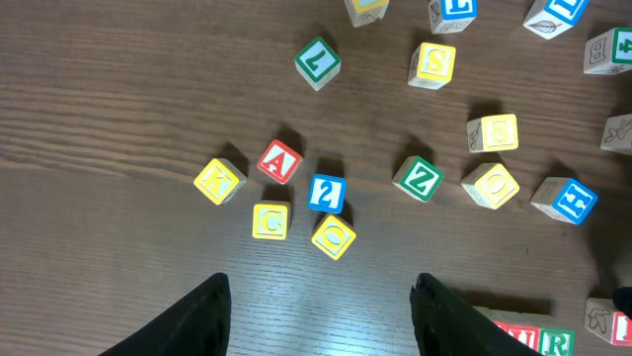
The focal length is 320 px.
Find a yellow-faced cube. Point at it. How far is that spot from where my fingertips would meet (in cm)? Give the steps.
Where the fingertips would meet: at (314, 292), depth: about 9.5 cm
Yellow-faced cube: at (334, 233), depth: about 27.9 cm
Forward = object depth - fingertip depth = 27.9 - 9.5 = 18.4 cm
Right of the fingertips: about 1.5 cm
Down from the fingertips: about 1.4 cm
Straight-line distance = sqrt(forward^2 + right^2 + down^2) = sqrt(18.4^2 + 1.5^2 + 1.4^2) = 18.5 cm
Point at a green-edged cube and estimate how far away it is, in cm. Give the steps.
Pixel: (418, 179)
Edge pixels: (408, 194), (428, 163)
Size in the image = sqrt((428 - 408)^2 + (194 - 163)^2) = 37 px
True size: about 3.1 cm
Distance = focal length * true size / size in the image = 320 * 3.1 / 37 = 26.8 cm
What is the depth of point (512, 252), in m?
0.31
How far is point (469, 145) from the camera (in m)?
0.30
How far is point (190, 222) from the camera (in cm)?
31.2
